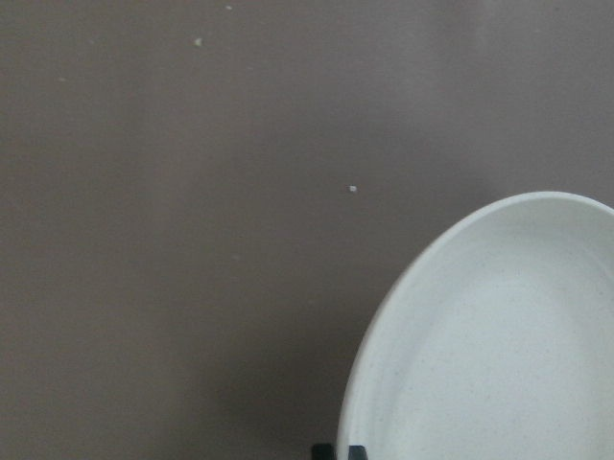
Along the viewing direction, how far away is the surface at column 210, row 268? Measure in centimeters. Around 22.1 cm.
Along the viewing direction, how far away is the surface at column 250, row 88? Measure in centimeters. Around 22.8 cm.
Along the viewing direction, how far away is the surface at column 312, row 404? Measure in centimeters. Around 23.0 cm.
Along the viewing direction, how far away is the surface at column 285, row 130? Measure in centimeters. Around 23.1 cm.
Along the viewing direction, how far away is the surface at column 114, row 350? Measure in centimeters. Around 21.0 cm.
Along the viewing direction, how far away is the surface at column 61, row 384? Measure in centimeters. Around 20.5 cm.
